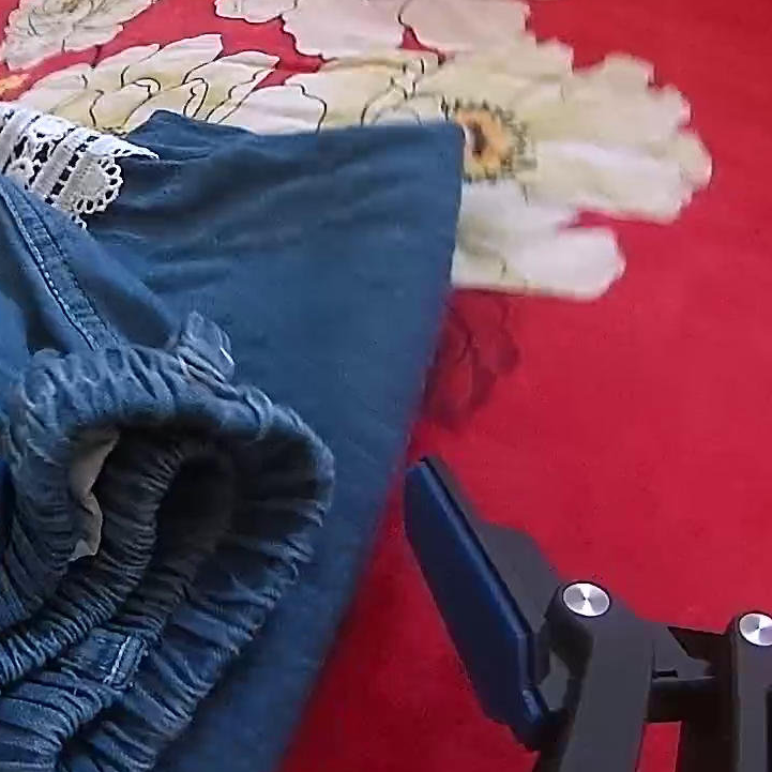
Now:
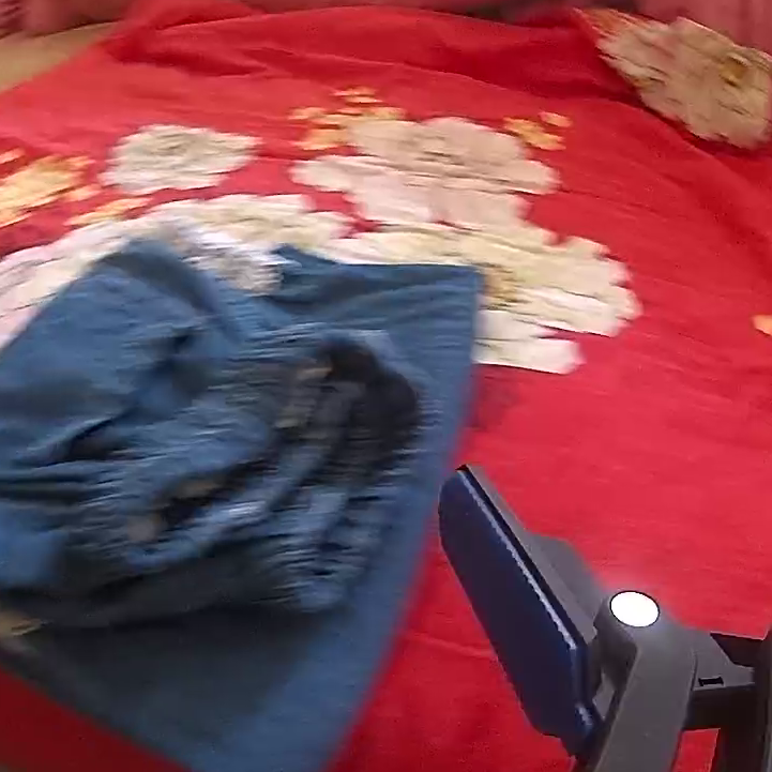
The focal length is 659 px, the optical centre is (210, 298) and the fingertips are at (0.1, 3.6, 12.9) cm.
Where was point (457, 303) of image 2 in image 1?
[417, 191]
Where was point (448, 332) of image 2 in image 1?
[398, 249]
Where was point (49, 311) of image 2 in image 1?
out of view
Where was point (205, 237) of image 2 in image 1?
[37, 124]
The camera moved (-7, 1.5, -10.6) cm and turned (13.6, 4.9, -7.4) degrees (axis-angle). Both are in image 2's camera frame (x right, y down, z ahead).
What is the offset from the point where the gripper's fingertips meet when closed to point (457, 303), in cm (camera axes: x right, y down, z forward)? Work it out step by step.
In image 1: (417, 191)
Lens distortion: too large to triangulate
Depth by eye ≈ 26.6 cm
Right of the camera ≈ 10.5 cm
Down from the camera ≈ 0.2 cm
From the fingertips = (right, down, depth) − fingertips = (10.5, 0.2, 26.6) − (0.1, 3.6, 12.9) = (10.4, -3.4, 13.7) cm
Between the fingers? no
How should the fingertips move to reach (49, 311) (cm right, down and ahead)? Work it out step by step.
In image 1: out of view, so can't triangulate
Depth by eye ≈ 26.9 cm
Right of the camera = (x − centre x) × depth / focal length = (49 − 210) × 26.9 / 659 = -6.6 cm
Down from the camera = (y − centre y) × depth / focal length = (311 − 298) × 26.9 / 659 = 0.5 cm
From the fingertips = (right, down, depth) − fingertips = (-6.6, 0.5, 26.9) − (0.1, 3.6, 12.9) = (-6.7, -3.1, 14.0) cm
Between the fingers? no
